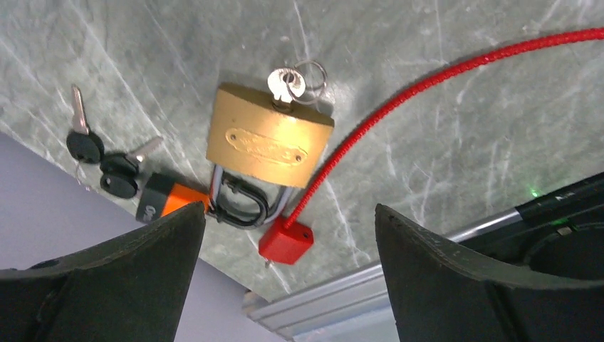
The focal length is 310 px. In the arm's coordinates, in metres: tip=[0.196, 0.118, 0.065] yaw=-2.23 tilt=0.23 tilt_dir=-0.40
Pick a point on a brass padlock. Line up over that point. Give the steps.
Brass padlock: pixel (267, 142)
Spot straight below the gripper: (296, 156)
Gap right in the image ~ -0.017 m
Gap up in the image ~ 0.010 m
Image right, in the arm's axes = (cos(yaw), sin(yaw)) = (cos(-2.23), sin(-2.23)) = (-0.612, -0.790)
Image up, in the arm's axes = (-sin(yaw), cos(yaw)) = (0.790, -0.612)
Move = gap right * image right + gap up * image up = -0.017 * (-0.612, -0.790) + 0.010 * (0.790, -0.612) = (0.018, 0.007) m
Goal = tip + move = (0.196, 0.118) + (0.018, 0.007) = (0.214, 0.125) m
Length of the move = sqrt(0.018**2 + 0.007**2) = 0.019 m
Lined up before the move (within 0.02 m)? 0.019 < 0.02, so yes
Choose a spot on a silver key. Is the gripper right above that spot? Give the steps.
Silver key: pixel (283, 75)
Spot straight below the gripper: (296, 156)
Gap right in the image ~ -0.007 m
Gap up in the image ~ 0.046 m
Image right, in the arm's axes = (cos(yaw), sin(yaw)) = (cos(-2.23), sin(-2.23)) = (-0.612, -0.790)
Image up, in the arm's axes = (-sin(yaw), cos(yaw)) = (0.790, -0.612)
Move = gap right * image right + gap up * image up = -0.007 * (-0.612, -0.790) + 0.046 * (0.790, -0.612) = (0.041, -0.023) m
Goal = tip + move = (0.196, 0.118) + (0.041, -0.023) = (0.237, 0.095) m
Length of the move = sqrt(0.041**2 + (-0.023)**2) = 0.047 m
Lined up (within 0.02 m)? 0.047 >= 0.02, so no
